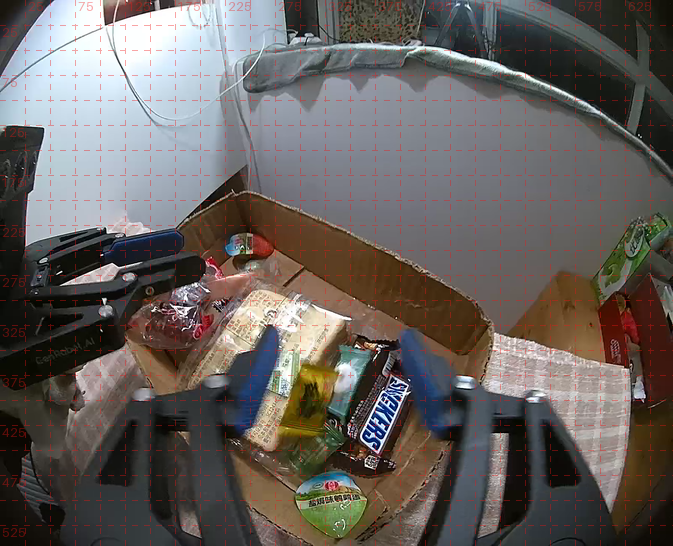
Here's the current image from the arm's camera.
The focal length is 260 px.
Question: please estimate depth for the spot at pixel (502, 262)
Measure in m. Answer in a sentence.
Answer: The distance from the camera to the spot at pixel (502, 262) is 0.61 meters.

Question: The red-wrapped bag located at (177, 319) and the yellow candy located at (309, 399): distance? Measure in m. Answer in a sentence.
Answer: Measured point to point, the red-wrapped bag located at (177, 319) and the yellow candy located at (309, 399) are 0.11 meters apart.

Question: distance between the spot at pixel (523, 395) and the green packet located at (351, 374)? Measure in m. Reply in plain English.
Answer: Straight-line distance, the spot at pixel (523, 395) to the green packet located at (351, 374): 0.15 meters.

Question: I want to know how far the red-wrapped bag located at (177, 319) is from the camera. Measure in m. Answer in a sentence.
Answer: The distance between the lens and the red-wrapped bag located at (177, 319) is 0.16 meters.

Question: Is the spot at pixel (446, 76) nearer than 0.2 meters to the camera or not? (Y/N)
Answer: N

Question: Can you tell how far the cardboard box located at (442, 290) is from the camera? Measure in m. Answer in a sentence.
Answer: The picture puts the cardboard box located at (442, 290) at a depth of 0.16 meters.

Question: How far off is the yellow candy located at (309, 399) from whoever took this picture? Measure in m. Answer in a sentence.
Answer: Along the camera's viewing axis, the yellow candy located at (309, 399) is 0.13 meters out.

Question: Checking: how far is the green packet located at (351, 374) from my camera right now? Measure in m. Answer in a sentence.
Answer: From the viewpoint of this photo, the green packet located at (351, 374) is 0.14 meters away.

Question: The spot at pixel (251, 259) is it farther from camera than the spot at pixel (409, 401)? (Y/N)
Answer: Y

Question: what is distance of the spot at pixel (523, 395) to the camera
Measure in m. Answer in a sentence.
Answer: The distance from the camera to the spot at pixel (523, 395) is 0.15 meters.

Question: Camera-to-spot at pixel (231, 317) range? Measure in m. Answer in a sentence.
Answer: From the lens, the spot at pixel (231, 317) is about 0.17 meters away.

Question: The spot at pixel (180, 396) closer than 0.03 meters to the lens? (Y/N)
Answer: N

